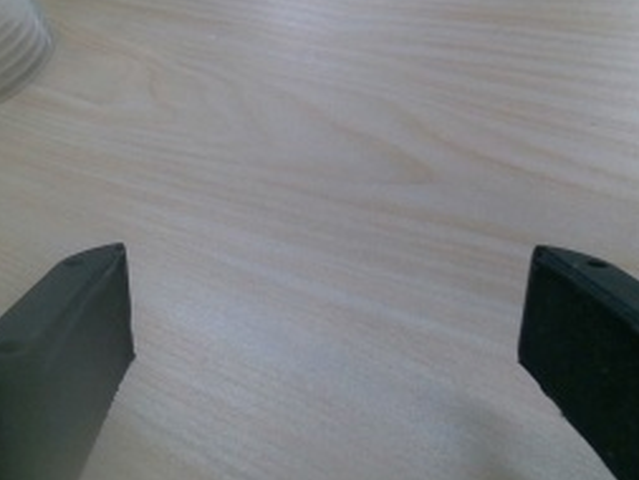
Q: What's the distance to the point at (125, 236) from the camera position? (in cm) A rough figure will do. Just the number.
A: 17
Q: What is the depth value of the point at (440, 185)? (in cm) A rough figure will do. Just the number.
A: 17
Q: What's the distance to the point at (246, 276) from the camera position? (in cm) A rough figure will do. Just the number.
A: 16
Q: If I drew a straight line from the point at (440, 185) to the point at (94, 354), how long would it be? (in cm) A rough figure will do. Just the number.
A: 12
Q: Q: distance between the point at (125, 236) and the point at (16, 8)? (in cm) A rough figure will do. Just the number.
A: 11
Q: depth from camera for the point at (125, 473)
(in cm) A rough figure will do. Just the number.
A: 13
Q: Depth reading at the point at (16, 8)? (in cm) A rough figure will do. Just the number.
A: 21
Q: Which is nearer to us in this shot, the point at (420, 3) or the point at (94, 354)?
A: point at (94, 354)
